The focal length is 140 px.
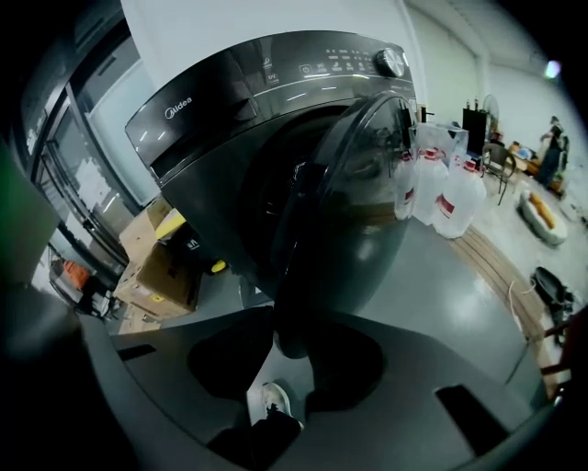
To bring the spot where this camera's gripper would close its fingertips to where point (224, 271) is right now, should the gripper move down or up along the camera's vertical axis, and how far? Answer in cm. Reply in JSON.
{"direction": "down", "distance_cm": 19.7}

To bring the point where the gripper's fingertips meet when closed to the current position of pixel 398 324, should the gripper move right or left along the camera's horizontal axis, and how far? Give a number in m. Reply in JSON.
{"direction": "right", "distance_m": 0.442}

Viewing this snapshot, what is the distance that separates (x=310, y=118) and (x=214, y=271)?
108.5 centimetres

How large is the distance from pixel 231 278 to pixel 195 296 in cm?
32.1

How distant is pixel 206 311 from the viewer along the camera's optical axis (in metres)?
0.761

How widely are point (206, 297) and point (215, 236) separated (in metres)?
0.841

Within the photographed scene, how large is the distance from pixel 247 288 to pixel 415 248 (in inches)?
38.82

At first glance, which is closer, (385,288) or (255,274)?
(255,274)

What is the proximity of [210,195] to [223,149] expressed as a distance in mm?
78

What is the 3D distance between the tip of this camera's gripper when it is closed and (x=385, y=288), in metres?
0.638

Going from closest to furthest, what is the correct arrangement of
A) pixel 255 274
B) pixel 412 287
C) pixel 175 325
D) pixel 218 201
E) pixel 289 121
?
pixel 289 121 < pixel 218 201 < pixel 255 274 < pixel 412 287 < pixel 175 325

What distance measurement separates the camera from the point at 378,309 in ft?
1.629

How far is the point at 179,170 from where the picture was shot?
0.163 metres

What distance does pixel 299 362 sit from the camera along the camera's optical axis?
1.495 ft

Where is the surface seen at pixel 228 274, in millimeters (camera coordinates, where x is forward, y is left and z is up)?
(926, 455, -261)

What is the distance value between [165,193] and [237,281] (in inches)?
30.81

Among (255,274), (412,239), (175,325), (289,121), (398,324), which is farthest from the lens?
(175,325)

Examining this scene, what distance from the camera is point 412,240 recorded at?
0.647 metres

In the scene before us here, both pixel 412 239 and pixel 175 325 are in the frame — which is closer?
pixel 412 239

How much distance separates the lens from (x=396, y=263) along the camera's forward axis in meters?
0.597

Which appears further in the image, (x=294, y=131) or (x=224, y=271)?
(x=224, y=271)

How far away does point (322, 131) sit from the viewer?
18.8cm

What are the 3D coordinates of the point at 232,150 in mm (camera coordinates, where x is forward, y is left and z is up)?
(171, 85, 126)

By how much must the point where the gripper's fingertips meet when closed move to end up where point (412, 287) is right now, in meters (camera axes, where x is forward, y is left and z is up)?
(0.391, -0.557, -0.173)

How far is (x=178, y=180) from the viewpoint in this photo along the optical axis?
173 millimetres

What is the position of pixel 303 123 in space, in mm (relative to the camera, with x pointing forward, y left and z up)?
(174, -18, 173)

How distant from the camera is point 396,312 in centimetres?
46.1
